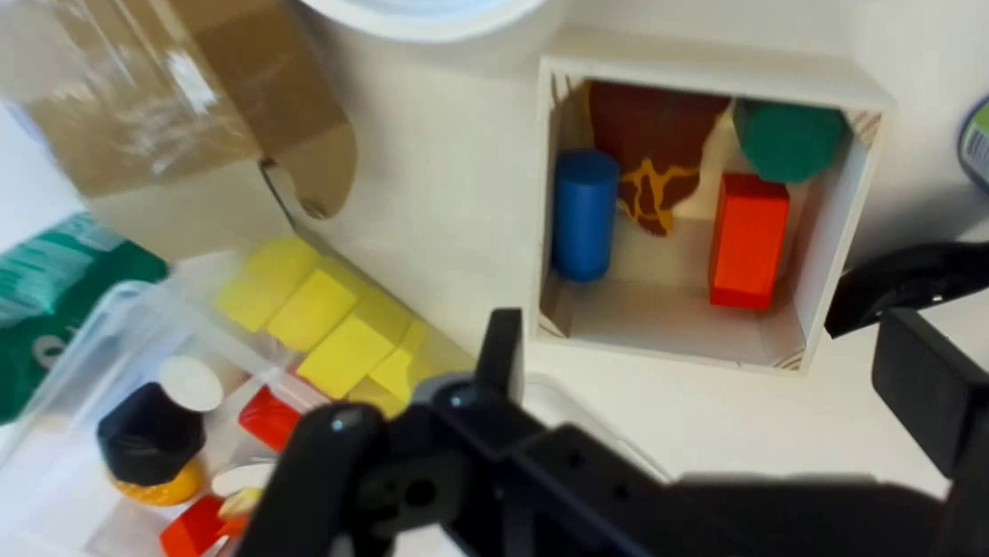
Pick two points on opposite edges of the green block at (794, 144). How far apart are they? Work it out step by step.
Physical size ≈ 4.3 cm
Edge pixels: (736, 138), (840, 149)
Size in pixels = √((840 - 736)² + (149 - 138)²) = 105 px
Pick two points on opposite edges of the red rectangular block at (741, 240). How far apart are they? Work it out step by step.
Physical size ≈ 3.2 cm
Edge pixels: (713, 237), (784, 247)
Size in pixels = √((784 - 713)² + (247 - 237)²) = 72 px
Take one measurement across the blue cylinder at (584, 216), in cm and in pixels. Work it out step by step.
Physical size ≈ 6.4 cm
Edge pixels: (582, 282), (588, 149)
Size in pixels = √((588 - 582)² + (282 - 149)²) = 133 px
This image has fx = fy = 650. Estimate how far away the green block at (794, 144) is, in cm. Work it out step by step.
Distance = focal length · physical size / size in pixels = 650 · 4.3 / 105 = 26.6 cm
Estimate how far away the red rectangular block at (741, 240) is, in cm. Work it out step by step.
Distance = focal length · physical size / size in pixels = 650 · 3.2 / 72 = 28.9 cm
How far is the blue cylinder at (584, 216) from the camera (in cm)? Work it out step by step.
Distance = focal length · physical size / size in pixels = 650 · 6.4 / 133 = 31.3 cm
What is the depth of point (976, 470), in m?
0.09
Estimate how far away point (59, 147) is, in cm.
29.3
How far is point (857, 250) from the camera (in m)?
0.33
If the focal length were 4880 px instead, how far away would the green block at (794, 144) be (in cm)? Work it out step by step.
Distance = focal length · physical size / size in pixels = 4880 · 4.3 / 105 = 199.8 cm
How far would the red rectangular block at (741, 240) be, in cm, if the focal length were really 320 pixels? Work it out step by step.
Distance = focal length · physical size / size in pixels = 320 · 3.2 / 72 = 14.2 cm
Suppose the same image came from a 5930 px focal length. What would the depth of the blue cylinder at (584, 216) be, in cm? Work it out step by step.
Distance = focal length · physical size / size in pixels = 5930 · 6.4 / 133 = 285.4 cm
